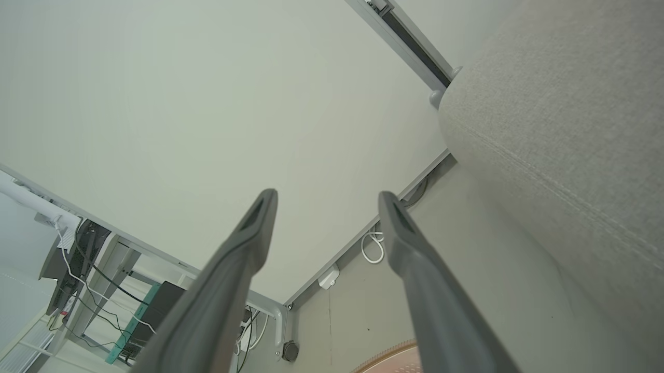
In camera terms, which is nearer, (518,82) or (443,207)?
(518,82)

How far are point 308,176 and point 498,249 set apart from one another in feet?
1.717

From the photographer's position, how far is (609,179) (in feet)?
0.550

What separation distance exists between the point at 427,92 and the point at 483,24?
0.209 m

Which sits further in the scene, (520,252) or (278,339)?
(278,339)

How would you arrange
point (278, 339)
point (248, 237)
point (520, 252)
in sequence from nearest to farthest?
point (248, 237)
point (520, 252)
point (278, 339)

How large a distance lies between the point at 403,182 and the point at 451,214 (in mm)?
172

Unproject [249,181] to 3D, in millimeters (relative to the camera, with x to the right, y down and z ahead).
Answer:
(-243, -12, 770)

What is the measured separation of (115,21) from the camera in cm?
55.8

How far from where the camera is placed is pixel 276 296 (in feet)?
3.306

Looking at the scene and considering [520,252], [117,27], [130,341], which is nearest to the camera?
[520,252]

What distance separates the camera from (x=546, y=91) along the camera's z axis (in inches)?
9.39

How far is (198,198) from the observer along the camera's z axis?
785 millimetres

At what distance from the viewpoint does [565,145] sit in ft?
0.669

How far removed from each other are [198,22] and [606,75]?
0.718 metres

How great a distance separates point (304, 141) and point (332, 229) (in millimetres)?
326

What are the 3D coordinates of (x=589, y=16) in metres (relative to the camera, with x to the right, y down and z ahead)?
(0.260, -0.169, 0.231)

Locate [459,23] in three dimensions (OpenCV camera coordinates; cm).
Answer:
(32.6, -40.5, 61.5)

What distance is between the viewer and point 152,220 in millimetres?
809

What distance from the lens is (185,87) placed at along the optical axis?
637 mm

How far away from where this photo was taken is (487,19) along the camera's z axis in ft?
2.010

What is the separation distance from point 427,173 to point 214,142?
64.6 centimetres
